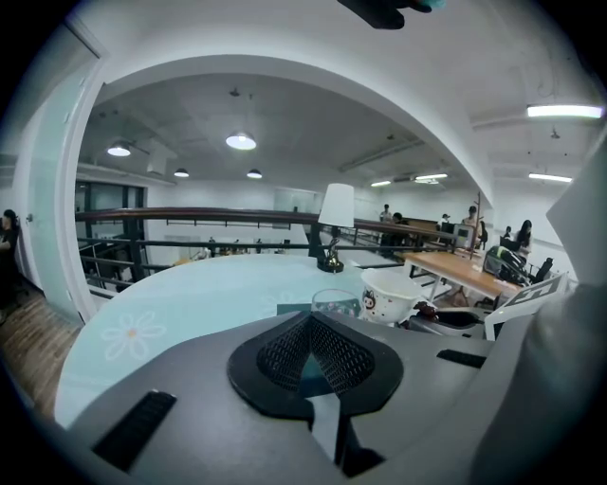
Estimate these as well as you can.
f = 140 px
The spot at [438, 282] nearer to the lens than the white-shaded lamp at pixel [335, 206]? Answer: no
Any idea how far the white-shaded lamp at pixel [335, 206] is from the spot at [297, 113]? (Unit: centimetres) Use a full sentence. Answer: The distance separating the white-shaded lamp at pixel [335, 206] and the spot at [297, 113] is roughly 365.8 cm.
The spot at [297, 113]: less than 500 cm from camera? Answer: yes
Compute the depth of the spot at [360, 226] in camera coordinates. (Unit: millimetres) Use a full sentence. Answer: The distance from the camera to the spot at [360, 226] is 1079 mm.
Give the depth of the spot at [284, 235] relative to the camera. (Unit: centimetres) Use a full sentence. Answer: The depth of the spot at [284, 235] is 603.7 cm.
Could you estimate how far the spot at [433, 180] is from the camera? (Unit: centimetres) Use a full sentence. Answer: The depth of the spot at [433, 180] is 384.5 cm.
